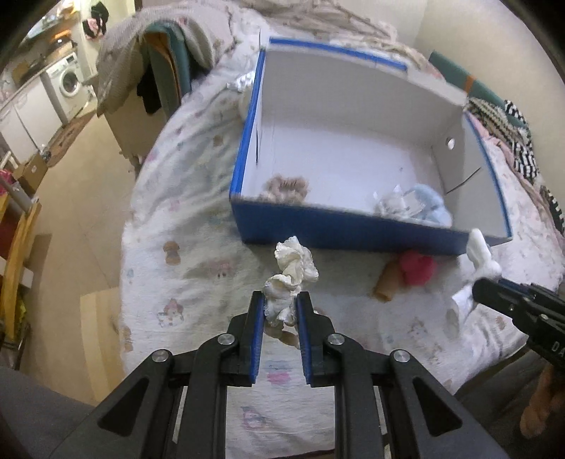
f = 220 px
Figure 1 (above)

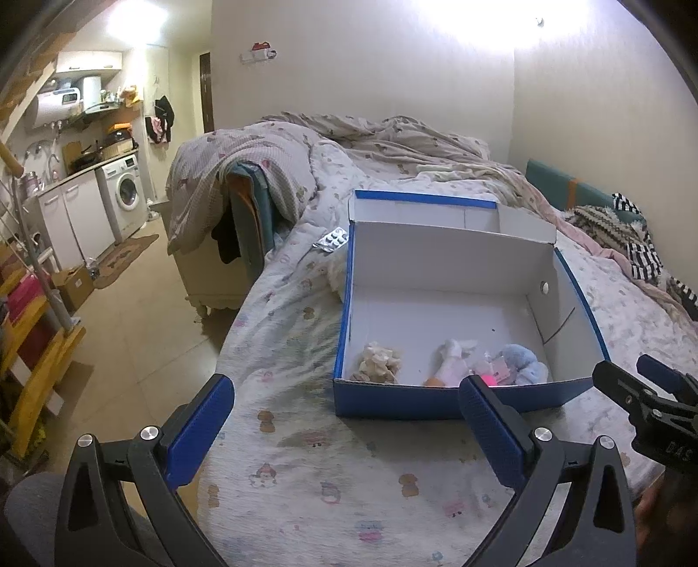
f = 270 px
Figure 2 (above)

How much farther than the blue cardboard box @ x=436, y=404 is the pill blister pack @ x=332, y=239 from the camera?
408 mm
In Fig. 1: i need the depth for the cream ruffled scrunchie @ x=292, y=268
125 mm
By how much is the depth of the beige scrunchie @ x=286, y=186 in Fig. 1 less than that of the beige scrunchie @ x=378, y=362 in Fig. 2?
51 mm
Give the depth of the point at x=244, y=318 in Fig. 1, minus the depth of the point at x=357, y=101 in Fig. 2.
-1260 mm
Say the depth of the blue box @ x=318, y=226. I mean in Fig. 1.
173 mm
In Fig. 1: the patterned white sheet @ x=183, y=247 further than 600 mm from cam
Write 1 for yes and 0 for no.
0
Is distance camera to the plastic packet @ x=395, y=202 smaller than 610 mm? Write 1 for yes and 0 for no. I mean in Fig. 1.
1
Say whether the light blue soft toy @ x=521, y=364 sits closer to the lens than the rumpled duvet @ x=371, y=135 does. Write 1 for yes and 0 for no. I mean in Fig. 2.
1
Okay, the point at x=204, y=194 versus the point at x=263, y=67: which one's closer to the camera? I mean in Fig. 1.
The point at x=263, y=67
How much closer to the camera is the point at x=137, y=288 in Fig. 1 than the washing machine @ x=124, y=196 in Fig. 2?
1694 mm
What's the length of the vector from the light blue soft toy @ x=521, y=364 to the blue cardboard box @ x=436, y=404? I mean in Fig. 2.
148 mm
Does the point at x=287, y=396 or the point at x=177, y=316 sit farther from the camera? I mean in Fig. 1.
The point at x=177, y=316
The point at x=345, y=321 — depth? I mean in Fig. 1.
213 mm
